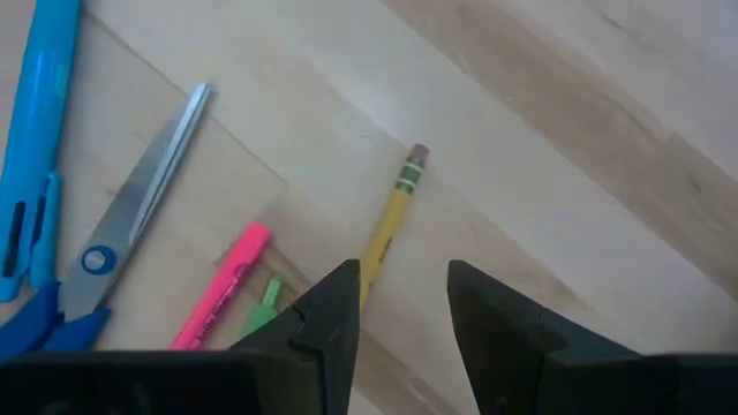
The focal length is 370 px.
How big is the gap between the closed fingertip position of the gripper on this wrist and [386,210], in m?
0.048

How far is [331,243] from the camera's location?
0.151 meters

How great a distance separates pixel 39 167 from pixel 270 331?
0.446ft

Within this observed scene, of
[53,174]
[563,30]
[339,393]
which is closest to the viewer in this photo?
[339,393]

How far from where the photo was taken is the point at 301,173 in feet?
0.504

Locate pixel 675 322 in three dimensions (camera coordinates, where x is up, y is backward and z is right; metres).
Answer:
(-0.047, -0.155, 0.127)

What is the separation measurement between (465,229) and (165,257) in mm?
121

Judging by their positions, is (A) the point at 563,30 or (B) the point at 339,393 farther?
(A) the point at 563,30

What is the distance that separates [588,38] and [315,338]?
0.591ft

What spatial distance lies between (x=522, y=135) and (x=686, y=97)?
0.260 feet

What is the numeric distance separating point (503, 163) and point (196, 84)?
0.133 metres

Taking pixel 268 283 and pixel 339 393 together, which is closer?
pixel 339 393

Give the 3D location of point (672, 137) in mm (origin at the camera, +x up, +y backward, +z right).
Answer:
(32, -164, 134)

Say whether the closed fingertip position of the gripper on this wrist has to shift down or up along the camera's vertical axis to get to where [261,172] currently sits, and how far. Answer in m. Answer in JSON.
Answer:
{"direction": "up", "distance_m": 0.034}

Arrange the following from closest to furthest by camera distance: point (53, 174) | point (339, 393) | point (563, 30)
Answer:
1. point (339, 393)
2. point (53, 174)
3. point (563, 30)

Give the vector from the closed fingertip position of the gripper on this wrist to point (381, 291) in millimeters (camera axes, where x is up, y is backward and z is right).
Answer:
(-14, -41, -6)

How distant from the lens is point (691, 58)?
169mm

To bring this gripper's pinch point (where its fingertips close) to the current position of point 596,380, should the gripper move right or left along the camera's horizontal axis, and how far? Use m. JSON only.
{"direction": "right", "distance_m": 0.018}

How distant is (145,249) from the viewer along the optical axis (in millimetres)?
147

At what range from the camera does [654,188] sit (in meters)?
0.161

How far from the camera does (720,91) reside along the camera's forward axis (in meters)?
0.168

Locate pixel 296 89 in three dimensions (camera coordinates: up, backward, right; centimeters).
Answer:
(5.1, -15.7, -3.1)

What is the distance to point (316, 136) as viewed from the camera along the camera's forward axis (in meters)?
0.156

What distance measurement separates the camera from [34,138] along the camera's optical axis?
0.457ft

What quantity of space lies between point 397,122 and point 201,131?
0.081 m

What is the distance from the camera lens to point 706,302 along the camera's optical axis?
157 millimetres

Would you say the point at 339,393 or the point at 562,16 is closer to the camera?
the point at 339,393
